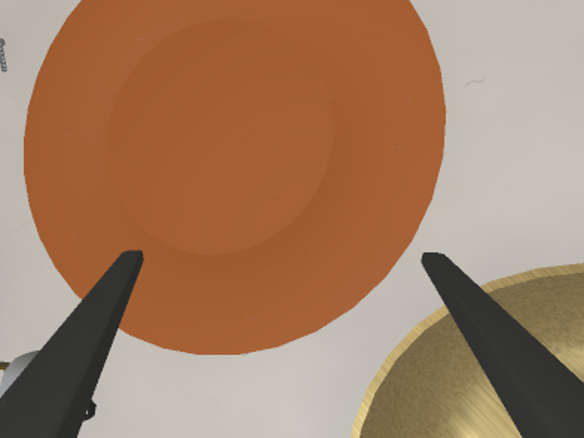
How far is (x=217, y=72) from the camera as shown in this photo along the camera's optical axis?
0.635ft

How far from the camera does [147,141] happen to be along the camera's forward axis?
0.647 ft

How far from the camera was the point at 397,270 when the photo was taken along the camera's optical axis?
0.591ft

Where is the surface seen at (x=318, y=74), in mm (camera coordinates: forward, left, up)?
(186, -11, 68)

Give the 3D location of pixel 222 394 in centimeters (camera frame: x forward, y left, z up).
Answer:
(18.8, 3.4, -8.3)

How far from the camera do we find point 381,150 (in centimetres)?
17.3

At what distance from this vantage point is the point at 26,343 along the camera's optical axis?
0.673ft

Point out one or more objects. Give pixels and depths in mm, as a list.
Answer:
- bolt (0,52): 215 mm
- plate (237,134): 190 mm

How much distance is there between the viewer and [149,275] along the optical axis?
0.611 ft

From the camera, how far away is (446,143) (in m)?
0.180

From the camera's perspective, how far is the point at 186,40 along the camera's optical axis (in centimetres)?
19.7
